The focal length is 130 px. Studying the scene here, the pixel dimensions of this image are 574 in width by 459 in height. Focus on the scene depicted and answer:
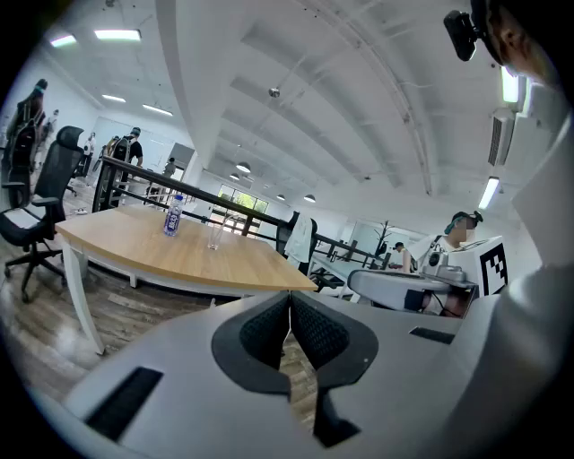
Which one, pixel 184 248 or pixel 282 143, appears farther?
pixel 282 143

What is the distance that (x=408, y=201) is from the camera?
152.37 inches

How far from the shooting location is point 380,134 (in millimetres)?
2496

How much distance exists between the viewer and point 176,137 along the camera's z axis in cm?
358.4

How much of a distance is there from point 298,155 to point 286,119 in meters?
1.809

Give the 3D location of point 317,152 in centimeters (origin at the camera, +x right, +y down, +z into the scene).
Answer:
(105.1, -272.0, 450.9)

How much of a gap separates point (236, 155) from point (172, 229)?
21.860 feet

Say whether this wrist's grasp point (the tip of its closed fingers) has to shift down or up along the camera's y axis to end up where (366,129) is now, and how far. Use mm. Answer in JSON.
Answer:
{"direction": "up", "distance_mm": 2428}

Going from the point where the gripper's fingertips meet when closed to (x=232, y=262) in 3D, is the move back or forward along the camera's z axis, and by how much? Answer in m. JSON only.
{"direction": "forward", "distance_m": 0.533}

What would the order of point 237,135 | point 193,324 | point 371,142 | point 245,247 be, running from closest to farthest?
point 193,324 < point 245,247 < point 371,142 < point 237,135

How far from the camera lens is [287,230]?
1324 millimetres

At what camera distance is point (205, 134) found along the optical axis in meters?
3.248

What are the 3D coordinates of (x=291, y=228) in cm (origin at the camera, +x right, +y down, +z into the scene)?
(3.8, 0.7, 134.7)

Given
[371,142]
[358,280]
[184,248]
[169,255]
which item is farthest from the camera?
[371,142]

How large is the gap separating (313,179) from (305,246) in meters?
5.968

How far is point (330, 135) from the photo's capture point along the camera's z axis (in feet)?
11.207

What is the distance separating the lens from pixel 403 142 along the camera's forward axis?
2272 mm

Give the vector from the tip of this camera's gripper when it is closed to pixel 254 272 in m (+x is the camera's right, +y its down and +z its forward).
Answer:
(-0.174, 0.166, 0.524)

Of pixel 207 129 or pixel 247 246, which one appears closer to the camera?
pixel 247 246

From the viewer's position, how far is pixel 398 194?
13.529ft

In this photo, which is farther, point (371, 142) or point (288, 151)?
point (288, 151)

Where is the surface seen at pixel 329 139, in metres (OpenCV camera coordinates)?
(1.253, -2.670, 3.584)

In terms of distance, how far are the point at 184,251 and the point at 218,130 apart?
18.585 feet

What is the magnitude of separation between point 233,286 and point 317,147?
492.0cm

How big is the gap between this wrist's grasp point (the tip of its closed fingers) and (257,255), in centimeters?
82.7

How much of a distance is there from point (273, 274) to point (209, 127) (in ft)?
15.118

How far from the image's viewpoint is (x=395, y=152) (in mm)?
2760
